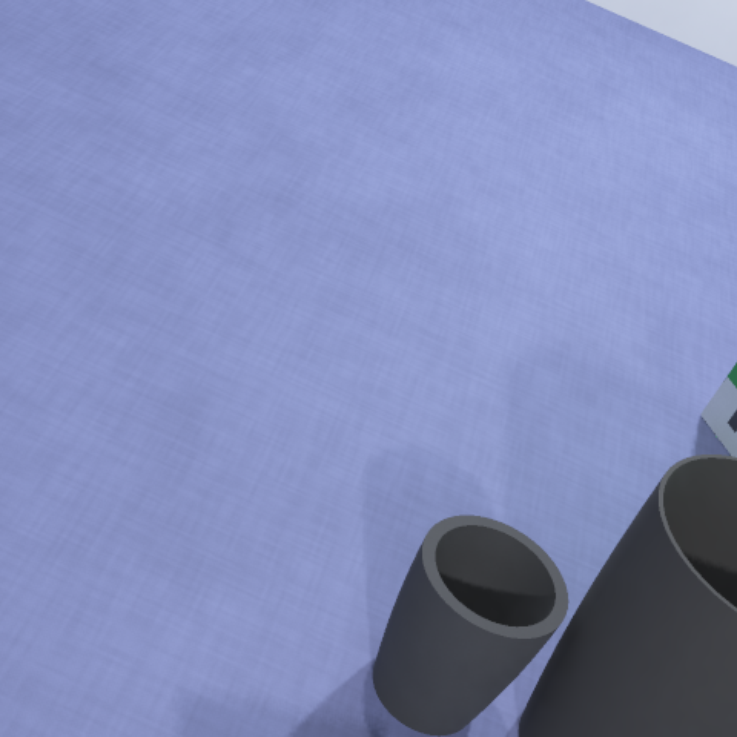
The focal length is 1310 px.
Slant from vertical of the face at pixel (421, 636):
4°
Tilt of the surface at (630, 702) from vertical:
3°
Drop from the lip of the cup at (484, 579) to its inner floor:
5.9cm
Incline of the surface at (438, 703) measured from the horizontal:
82°
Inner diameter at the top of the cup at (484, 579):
4.4cm
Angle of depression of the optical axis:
35°
